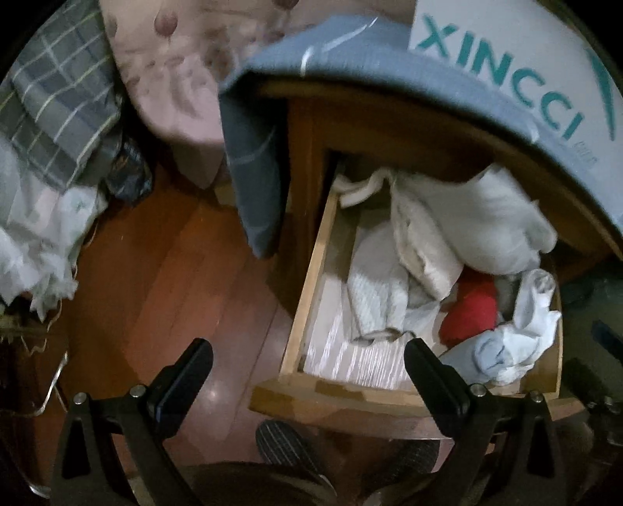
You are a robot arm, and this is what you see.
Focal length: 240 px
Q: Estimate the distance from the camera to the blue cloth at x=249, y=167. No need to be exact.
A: 19 centimeters.
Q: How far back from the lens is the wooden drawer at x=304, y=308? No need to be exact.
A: 20 centimeters.
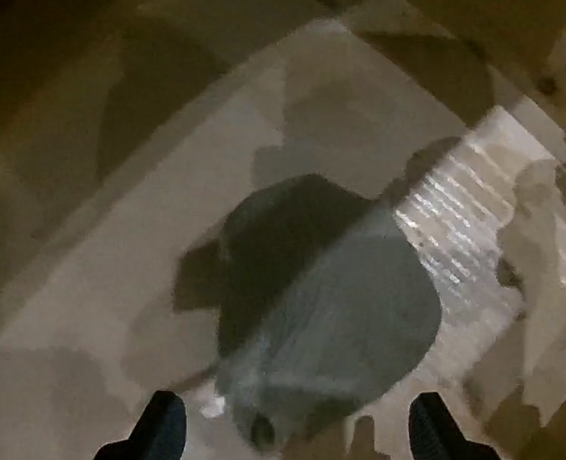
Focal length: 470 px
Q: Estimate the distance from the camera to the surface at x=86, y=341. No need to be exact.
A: 18 centimeters.
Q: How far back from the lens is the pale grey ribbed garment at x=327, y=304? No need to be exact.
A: 18 centimeters.
